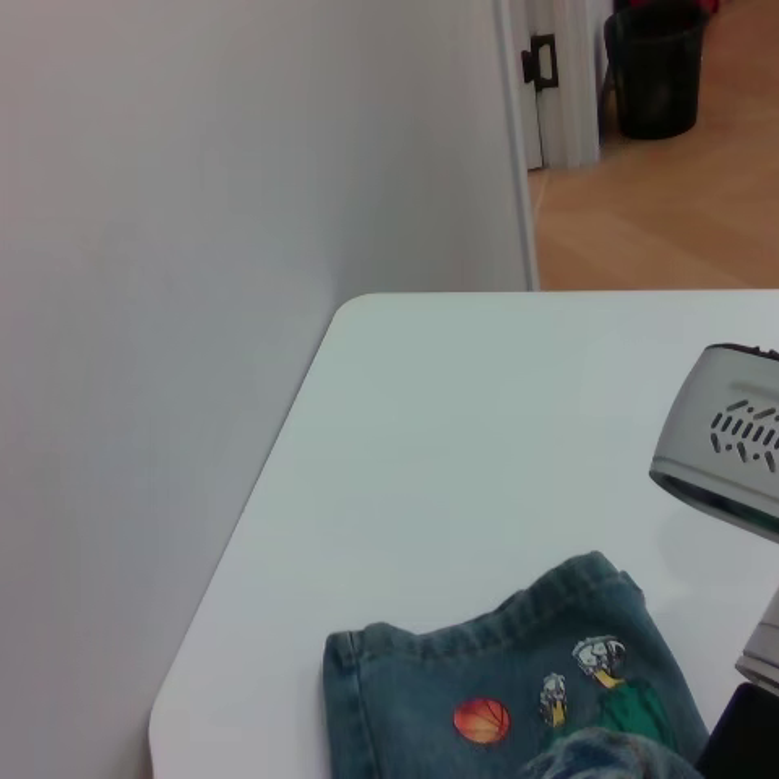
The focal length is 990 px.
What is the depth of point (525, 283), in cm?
153.4
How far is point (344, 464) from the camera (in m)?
0.649
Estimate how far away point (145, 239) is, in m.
0.519
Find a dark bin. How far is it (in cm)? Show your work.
Pixel: (656, 67)
Opposite edges: (611, 70), (700, 70)
Size in the image = 700 - 611 = 89 px
Physical size ≈ 18.3 cm
Depth = focal length * physical size / size in the image = 990 * 18.3 / 89 = 203.6 cm
